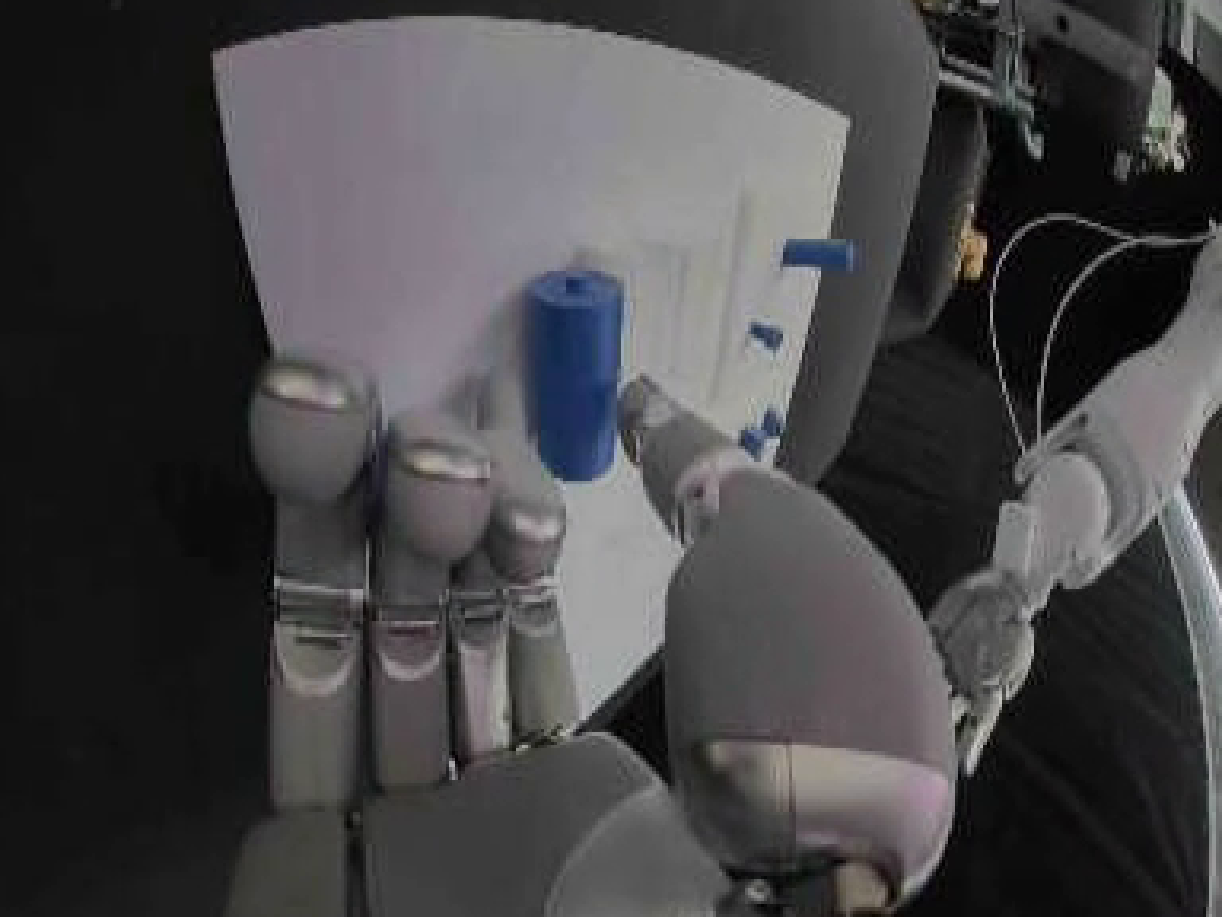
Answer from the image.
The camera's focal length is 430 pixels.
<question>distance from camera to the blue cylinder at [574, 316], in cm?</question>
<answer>12 centimetres</answer>
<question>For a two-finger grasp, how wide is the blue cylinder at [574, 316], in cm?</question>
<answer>3 centimetres</answer>
